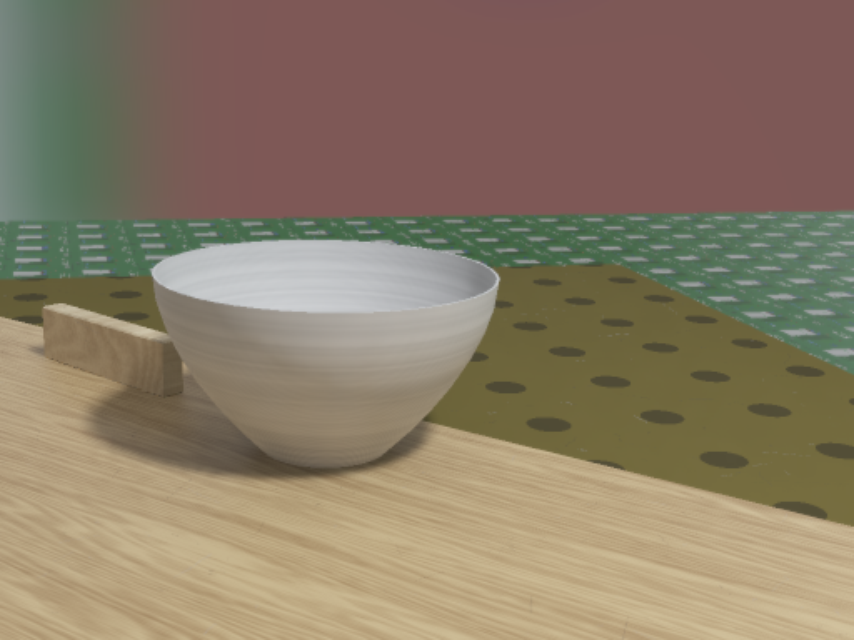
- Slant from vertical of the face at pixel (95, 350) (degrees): 0 degrees
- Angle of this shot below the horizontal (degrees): 14 degrees
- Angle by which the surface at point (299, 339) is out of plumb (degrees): 12 degrees
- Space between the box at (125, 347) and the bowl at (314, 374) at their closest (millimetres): 38 mm
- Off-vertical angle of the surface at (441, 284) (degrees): 16 degrees
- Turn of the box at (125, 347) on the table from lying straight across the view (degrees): 39 degrees
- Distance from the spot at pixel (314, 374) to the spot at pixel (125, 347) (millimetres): 165 mm
